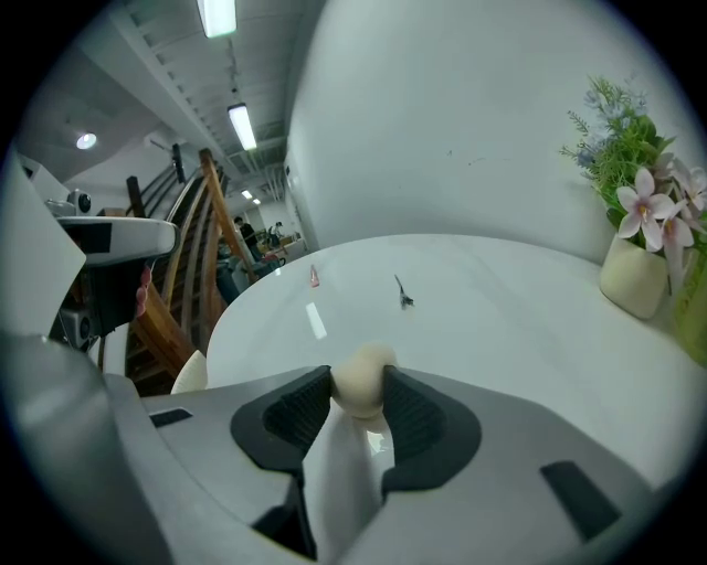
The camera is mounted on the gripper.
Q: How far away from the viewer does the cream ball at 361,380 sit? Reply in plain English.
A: In camera coordinates, the cream ball at 361,380 has a depth of 3.8 inches.
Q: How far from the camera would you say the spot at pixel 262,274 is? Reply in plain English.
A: The distance from the camera to the spot at pixel 262,274 is 112.4 inches.
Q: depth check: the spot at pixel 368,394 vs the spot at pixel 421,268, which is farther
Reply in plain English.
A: Given the spot at pixel 368,394 and the spot at pixel 421,268, the farther one from the lens is the spot at pixel 421,268.
